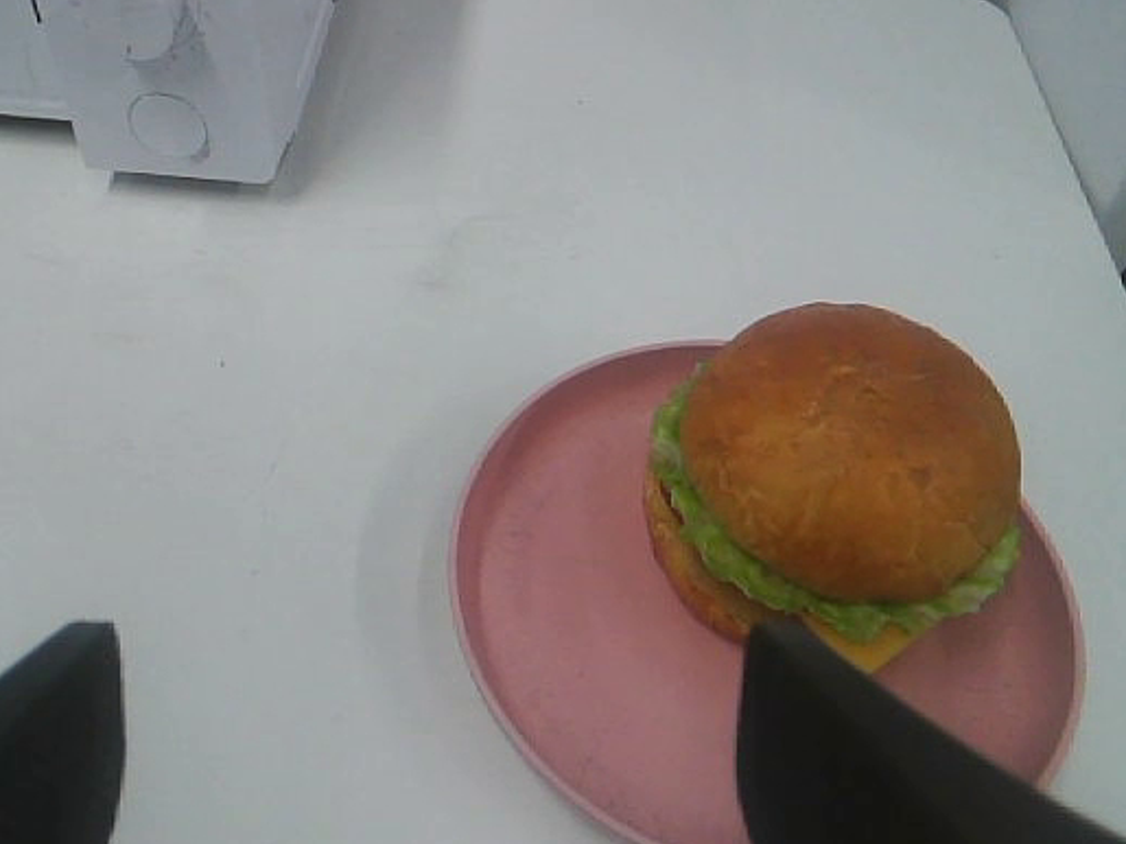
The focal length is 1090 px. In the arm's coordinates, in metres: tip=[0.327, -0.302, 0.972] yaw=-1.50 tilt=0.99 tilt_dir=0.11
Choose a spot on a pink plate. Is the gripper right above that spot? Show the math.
Pink plate: at (567, 608)
Going straight down, the gripper lands: below the image
Offset right in the image ~ 0.041 m
Offset up in the image ~ 0.121 m
Image right, in the arm's axes = (cos(yaw), sin(yaw)) = (cos(-1.50), sin(-1.50)) = (0.071, -0.997)
Image up, in the arm's axes = (-sin(yaw), cos(yaw)) = (0.997, 0.071)
Move = offset right * image right + offset up * image up = 0.041 * (0.071, -0.997) + 0.121 * (0.997, 0.071) = (0.124, -0.032) m
Goal = tip + move = (0.327, -0.302) + (0.124, -0.032) = (0.451, -0.334) m
Distance to move = sqrt(0.124**2 + (-0.032)**2) = 0.128 m
Lined up (within 0.02 m)? 0.128 >= 0.02, so no
